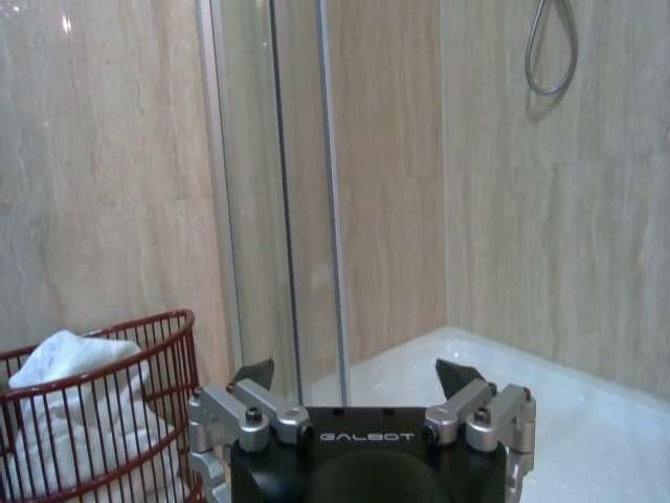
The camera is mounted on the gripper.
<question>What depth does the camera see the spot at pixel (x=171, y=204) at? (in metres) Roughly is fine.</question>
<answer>0.77 metres.</answer>
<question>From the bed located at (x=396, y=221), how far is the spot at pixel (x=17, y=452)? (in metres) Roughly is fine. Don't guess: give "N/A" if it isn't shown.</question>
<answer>N/A</answer>
